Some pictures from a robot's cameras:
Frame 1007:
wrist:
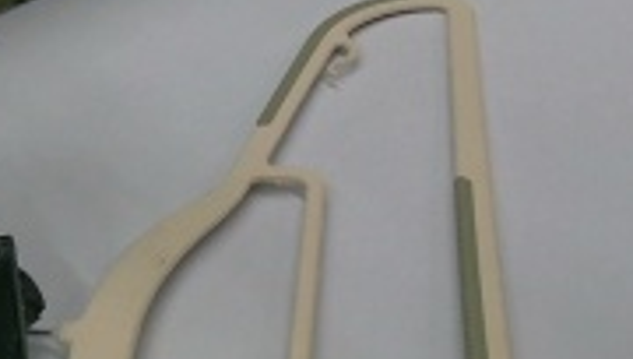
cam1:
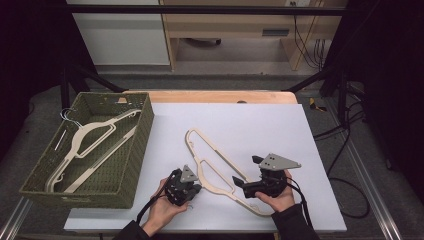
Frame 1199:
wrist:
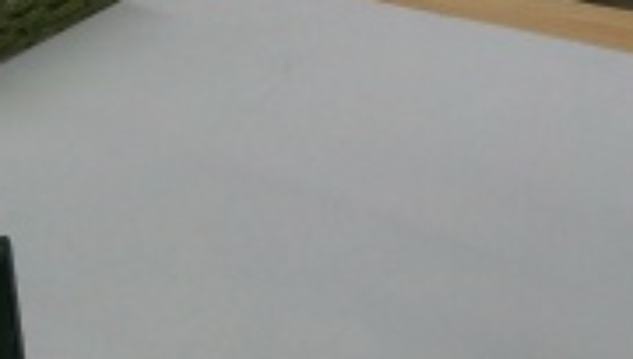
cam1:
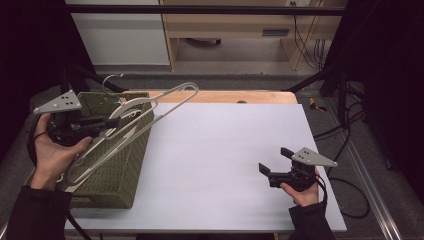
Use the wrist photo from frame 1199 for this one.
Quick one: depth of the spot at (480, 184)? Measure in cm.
It's about 33.8 cm away.
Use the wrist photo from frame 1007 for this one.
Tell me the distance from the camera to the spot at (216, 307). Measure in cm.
About 23.8 cm.
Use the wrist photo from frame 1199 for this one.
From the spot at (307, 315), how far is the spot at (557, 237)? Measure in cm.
The distance is about 10.5 cm.
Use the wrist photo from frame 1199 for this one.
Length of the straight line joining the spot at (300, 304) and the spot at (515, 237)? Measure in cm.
Straight line: 9.1 cm.
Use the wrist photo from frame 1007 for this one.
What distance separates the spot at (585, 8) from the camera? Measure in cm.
35.8 cm, roughly.
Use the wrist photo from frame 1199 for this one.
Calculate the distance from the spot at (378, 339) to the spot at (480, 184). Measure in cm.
10.0 cm
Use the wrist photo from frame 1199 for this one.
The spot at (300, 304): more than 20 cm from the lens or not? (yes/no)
Yes
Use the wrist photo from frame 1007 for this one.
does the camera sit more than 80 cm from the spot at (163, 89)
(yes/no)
No
